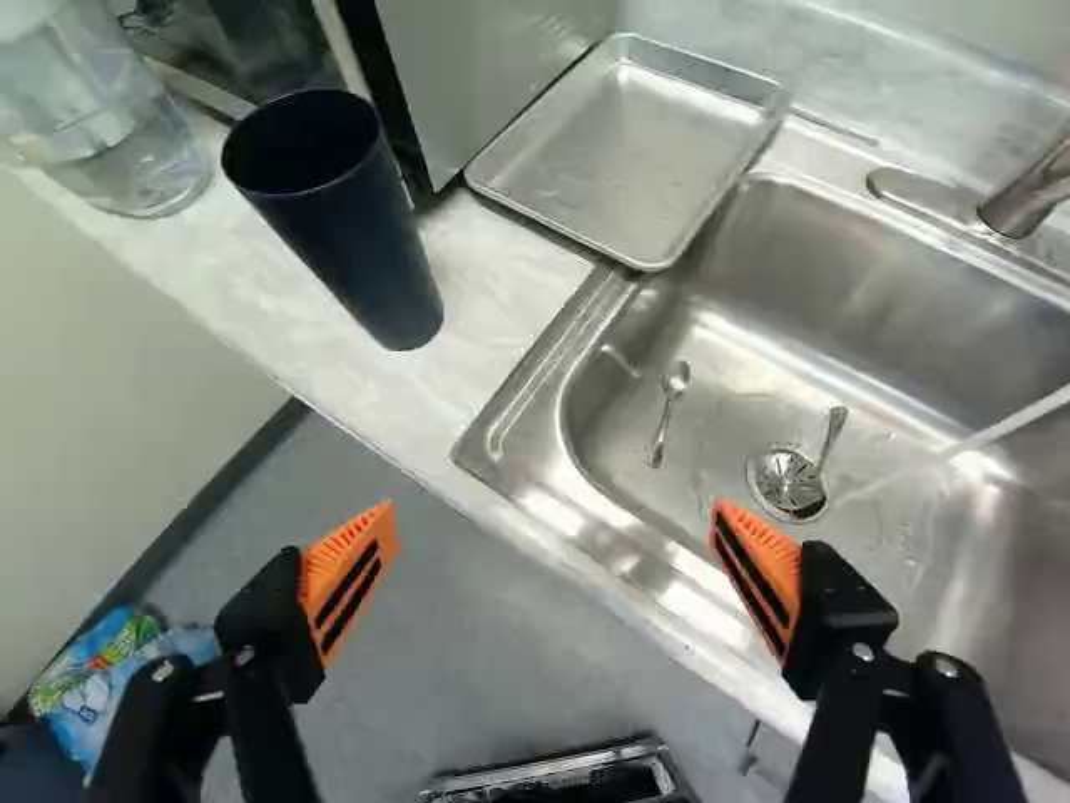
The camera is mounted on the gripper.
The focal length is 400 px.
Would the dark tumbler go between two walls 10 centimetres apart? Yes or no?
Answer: Yes.
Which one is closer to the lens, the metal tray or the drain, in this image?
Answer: The metal tray.
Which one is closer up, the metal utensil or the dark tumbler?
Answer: The dark tumbler.
